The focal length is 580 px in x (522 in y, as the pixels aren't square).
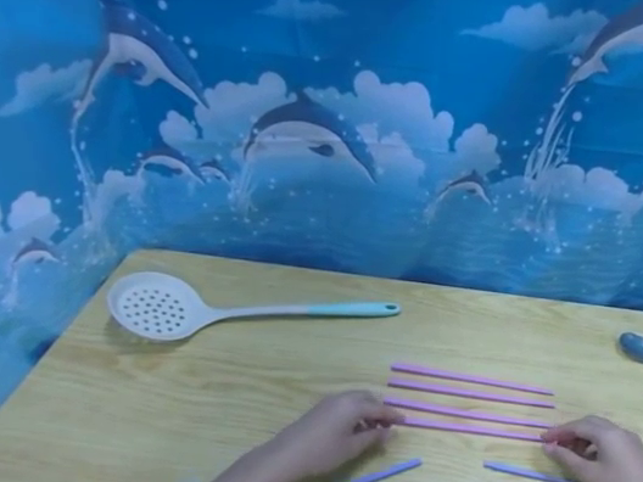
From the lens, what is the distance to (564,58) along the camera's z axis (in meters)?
0.532

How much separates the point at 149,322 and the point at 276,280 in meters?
0.161

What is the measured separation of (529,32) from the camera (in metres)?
0.505

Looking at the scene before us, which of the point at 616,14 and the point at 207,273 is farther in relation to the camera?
the point at 207,273

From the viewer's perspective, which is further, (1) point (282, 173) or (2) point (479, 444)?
(1) point (282, 173)

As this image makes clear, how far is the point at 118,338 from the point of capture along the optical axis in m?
0.662

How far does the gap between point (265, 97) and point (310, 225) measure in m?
0.182

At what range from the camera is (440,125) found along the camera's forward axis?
594 mm

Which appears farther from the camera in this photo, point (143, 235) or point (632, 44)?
point (143, 235)

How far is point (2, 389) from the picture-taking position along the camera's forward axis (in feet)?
1.970

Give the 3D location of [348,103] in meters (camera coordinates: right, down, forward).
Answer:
(0.030, -0.164, 0.635)

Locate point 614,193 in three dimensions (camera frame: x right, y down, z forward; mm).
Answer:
(308, -56, 581)

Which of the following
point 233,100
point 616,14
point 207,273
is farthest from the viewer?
point 207,273

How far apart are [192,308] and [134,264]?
13.5 centimetres

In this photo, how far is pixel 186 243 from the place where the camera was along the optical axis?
0.780 meters

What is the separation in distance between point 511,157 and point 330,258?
0.270m

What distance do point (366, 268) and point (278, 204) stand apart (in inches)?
5.57

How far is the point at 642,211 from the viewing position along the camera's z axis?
58.3cm

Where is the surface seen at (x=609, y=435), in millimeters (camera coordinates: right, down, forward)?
(237, 178, 444)

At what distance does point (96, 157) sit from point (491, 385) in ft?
1.635

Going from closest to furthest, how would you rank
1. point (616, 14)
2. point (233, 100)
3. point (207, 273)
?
point (616, 14) < point (233, 100) < point (207, 273)

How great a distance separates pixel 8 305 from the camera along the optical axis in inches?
23.59

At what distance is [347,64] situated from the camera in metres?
0.605
